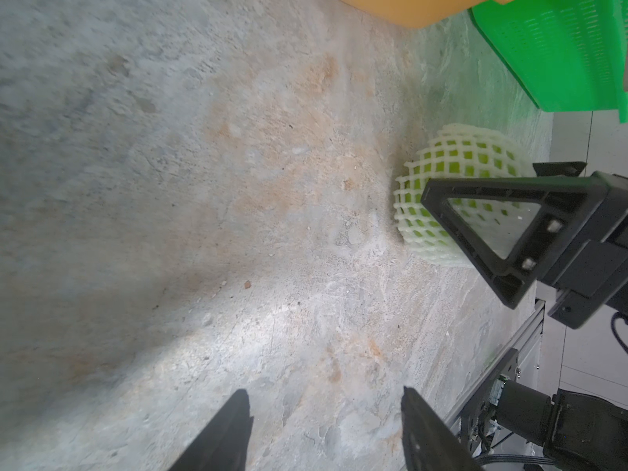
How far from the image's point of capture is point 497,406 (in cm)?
34.9

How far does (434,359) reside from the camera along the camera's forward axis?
26.2 centimetres

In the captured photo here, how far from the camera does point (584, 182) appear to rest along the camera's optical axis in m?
0.121

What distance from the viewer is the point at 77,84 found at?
0.304ft

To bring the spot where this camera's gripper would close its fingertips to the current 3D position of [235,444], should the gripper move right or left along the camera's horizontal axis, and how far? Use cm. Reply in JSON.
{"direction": "left", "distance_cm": 2.8}

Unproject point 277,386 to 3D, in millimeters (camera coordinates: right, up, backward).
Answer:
(-21, -81, -148)

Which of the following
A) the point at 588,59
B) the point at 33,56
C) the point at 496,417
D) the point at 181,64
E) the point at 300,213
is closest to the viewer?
the point at 33,56

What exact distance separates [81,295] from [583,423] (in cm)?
47.4

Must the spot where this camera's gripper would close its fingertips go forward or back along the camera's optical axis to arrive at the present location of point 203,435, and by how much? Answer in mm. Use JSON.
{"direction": "back", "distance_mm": 23}

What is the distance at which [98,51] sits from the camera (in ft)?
0.313

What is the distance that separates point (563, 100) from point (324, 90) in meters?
0.378

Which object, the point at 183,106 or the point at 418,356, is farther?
the point at 418,356

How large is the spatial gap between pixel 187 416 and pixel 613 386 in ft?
2.534

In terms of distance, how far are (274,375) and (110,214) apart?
107mm

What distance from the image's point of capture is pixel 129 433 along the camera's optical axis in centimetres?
10.7

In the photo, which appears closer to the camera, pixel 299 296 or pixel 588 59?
pixel 299 296

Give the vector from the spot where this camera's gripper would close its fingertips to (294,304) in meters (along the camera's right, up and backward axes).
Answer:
(-0.016, 0.017, -0.059)

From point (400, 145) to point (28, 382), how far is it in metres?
0.221

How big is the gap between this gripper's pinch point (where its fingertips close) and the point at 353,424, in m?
0.130

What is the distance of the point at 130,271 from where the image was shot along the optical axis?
104mm

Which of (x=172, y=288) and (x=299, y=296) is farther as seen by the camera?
(x=299, y=296)

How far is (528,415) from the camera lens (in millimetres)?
323

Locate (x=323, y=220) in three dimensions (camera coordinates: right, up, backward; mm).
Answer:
(6, 8, -159)

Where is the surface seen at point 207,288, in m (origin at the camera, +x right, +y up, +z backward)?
(-0.048, -0.023, -0.121)

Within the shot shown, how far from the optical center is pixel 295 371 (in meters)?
0.156

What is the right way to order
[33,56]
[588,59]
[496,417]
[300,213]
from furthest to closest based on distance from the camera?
[496,417]
[588,59]
[300,213]
[33,56]

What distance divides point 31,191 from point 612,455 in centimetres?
49.3
